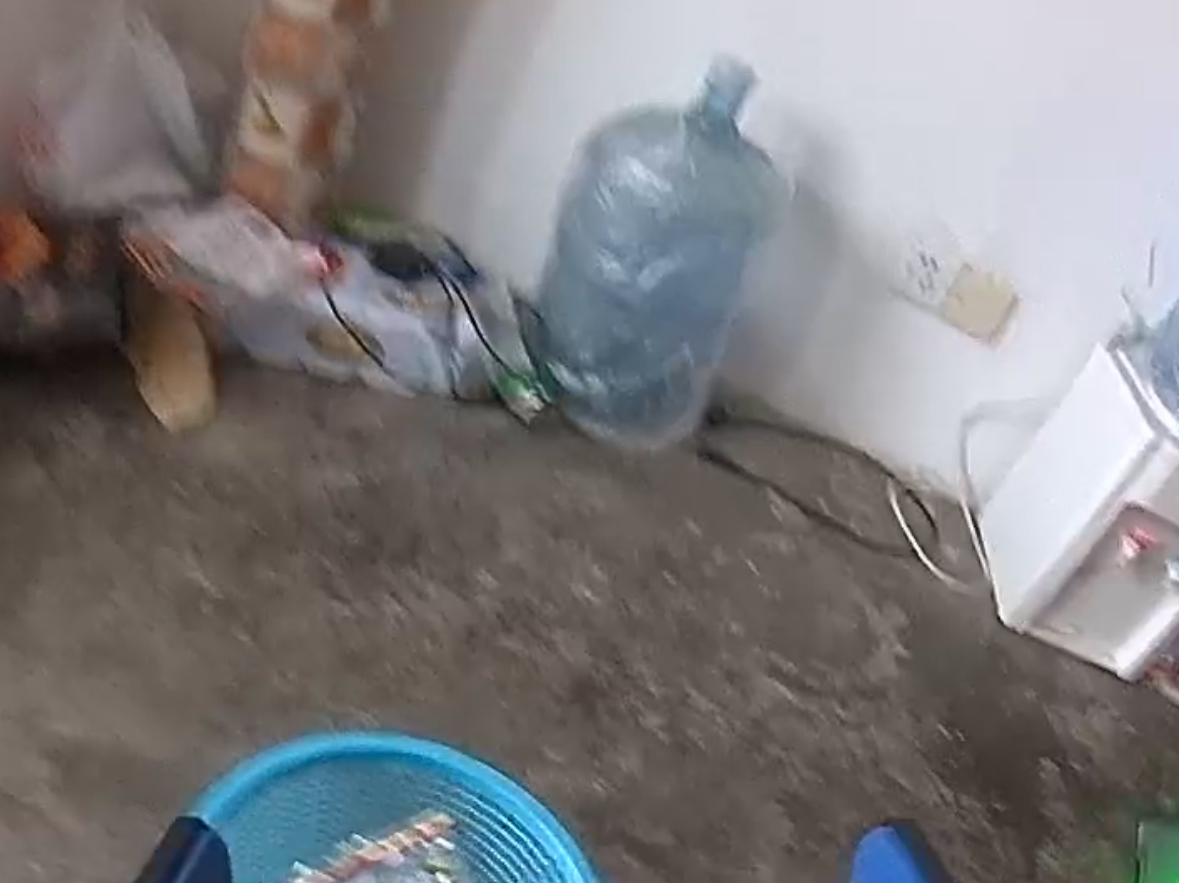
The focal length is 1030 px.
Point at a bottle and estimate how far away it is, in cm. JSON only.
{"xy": [673, 201], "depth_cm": 110.6}
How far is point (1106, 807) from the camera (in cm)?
112.3
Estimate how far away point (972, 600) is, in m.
1.330
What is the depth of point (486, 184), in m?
1.379
